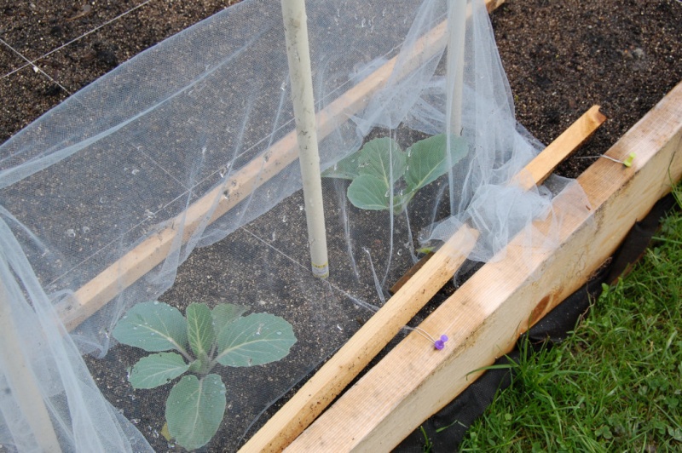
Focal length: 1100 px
Question: Work out how far the green cabbage plant seen at column 395, row 169 is from the camera's viewpoint.
Answer: 4.4 ft

Question: The green cabbage plant seen at column 395, row 169, length end to end?
Answer: 0.6 ft

